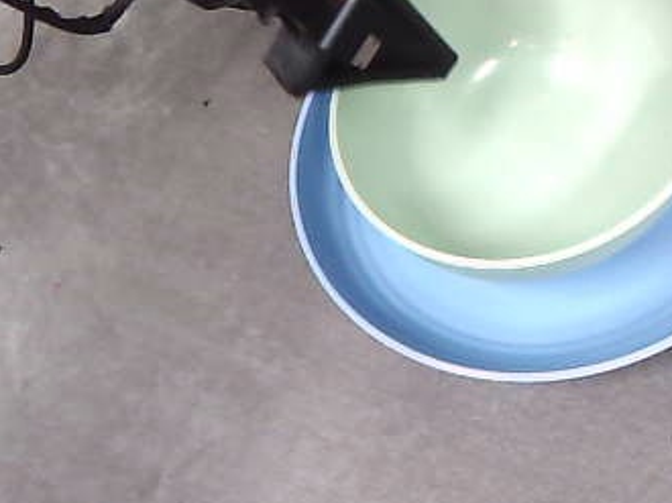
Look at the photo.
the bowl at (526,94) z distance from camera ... 15 in
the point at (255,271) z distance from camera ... 16 in
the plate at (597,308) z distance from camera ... 13 in
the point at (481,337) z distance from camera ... 14 in
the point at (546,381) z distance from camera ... 13 in
